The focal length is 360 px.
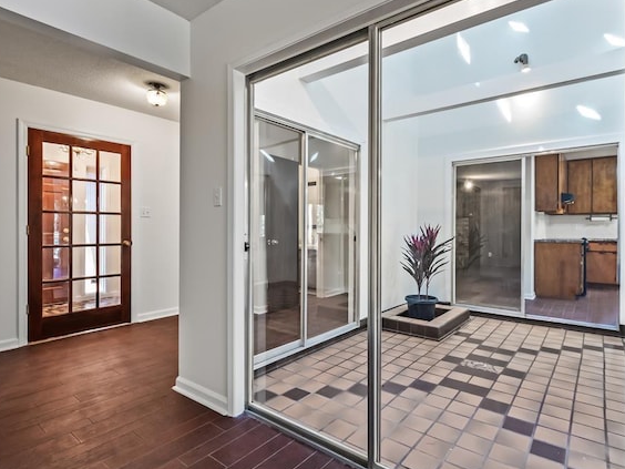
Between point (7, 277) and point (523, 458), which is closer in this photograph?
point (523, 458)

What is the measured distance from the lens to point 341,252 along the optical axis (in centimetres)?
346

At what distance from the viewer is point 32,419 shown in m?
2.18

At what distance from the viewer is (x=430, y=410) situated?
7.48 ft

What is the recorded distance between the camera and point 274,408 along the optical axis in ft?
7.53

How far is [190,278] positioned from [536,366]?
268 cm

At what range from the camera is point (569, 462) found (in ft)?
5.74

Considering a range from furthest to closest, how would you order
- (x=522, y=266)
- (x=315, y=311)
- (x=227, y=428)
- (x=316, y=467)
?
(x=522, y=266), (x=315, y=311), (x=227, y=428), (x=316, y=467)

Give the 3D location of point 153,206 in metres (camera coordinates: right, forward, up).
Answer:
(-1.98, 4.51, 0.35)

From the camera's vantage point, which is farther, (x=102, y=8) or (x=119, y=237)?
(x=119, y=237)

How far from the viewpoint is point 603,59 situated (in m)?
2.06

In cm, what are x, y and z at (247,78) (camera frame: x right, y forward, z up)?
(-41, 228, 100)

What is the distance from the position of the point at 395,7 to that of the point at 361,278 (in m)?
1.92

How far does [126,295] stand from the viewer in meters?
4.26

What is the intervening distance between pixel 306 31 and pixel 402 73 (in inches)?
51.3

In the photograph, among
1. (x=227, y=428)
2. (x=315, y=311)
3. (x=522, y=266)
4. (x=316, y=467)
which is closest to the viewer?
(x=316, y=467)

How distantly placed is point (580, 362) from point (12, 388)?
404 cm

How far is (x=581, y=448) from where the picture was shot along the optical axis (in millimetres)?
1843

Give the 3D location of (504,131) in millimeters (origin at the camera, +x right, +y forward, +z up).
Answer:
(2053, 3758, 1102)

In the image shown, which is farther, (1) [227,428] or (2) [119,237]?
(2) [119,237]

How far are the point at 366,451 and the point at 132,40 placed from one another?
266 cm

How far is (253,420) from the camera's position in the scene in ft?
7.18

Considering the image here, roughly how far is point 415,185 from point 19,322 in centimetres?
404
